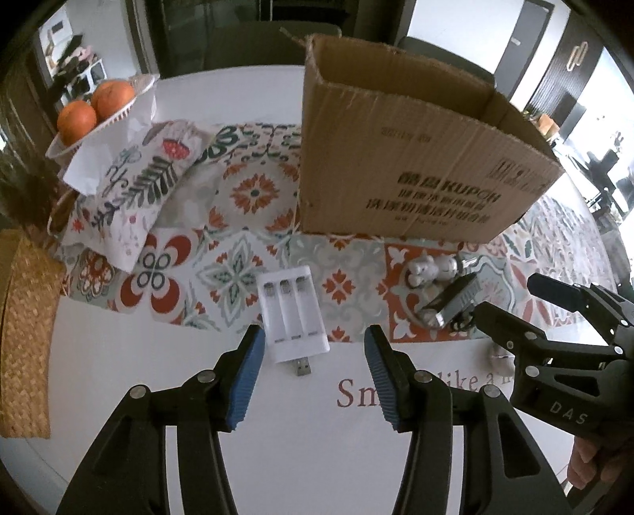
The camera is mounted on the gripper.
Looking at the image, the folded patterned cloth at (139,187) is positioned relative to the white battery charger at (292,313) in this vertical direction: up.
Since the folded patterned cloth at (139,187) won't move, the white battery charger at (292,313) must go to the left in the image to meet it.
